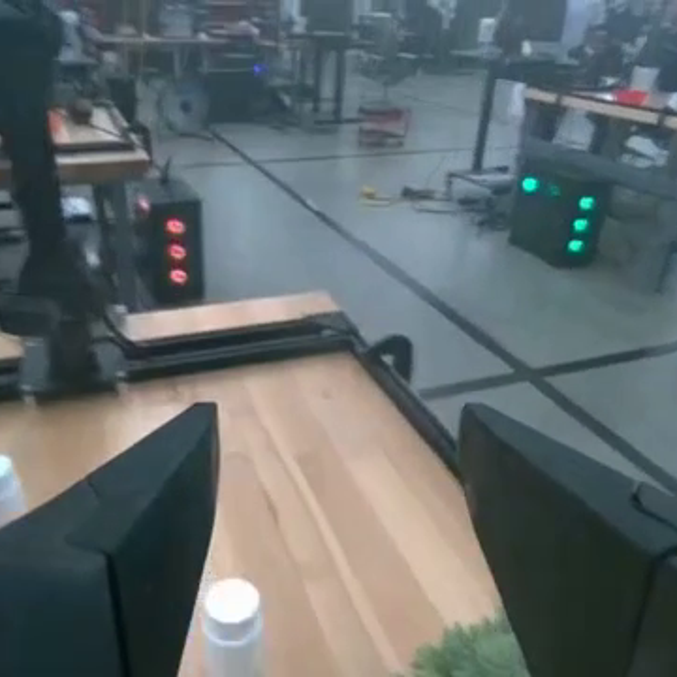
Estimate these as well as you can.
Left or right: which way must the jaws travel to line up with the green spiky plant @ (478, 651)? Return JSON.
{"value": "right"}

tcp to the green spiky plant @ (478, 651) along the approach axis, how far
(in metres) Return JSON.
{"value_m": 0.144}

